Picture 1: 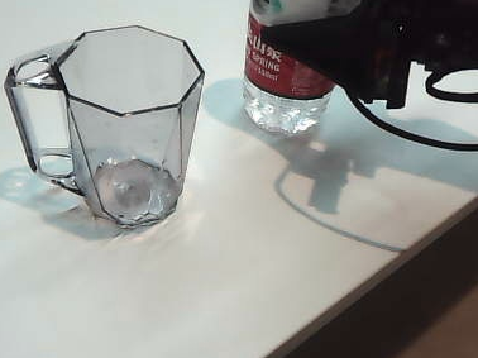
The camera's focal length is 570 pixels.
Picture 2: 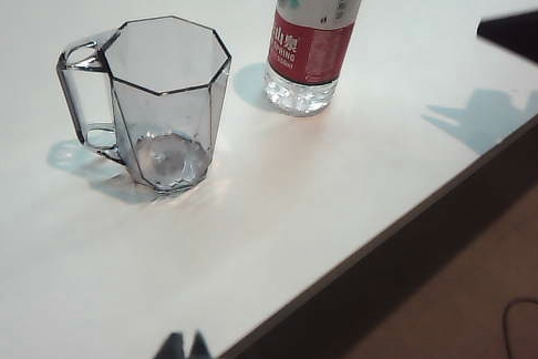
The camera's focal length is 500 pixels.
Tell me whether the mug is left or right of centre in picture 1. left
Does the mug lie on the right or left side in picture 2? left
